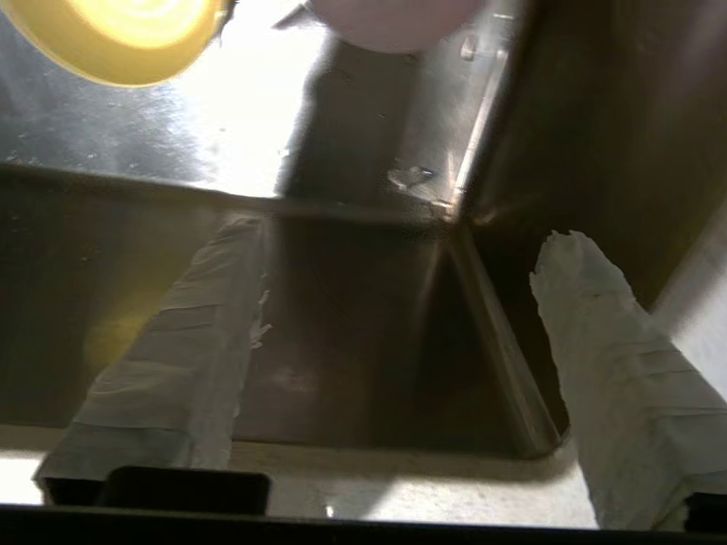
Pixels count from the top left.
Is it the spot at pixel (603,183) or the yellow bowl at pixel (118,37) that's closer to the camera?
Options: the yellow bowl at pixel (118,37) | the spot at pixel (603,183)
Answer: the spot at pixel (603,183)
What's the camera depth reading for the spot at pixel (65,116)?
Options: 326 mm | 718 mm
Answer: 326 mm
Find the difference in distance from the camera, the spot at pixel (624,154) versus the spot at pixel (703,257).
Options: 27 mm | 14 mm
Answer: 27 mm
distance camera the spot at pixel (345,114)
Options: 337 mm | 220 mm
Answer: 337 mm
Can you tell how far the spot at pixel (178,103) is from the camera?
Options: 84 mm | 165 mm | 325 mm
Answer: 325 mm
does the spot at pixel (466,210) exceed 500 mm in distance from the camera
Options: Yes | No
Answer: No
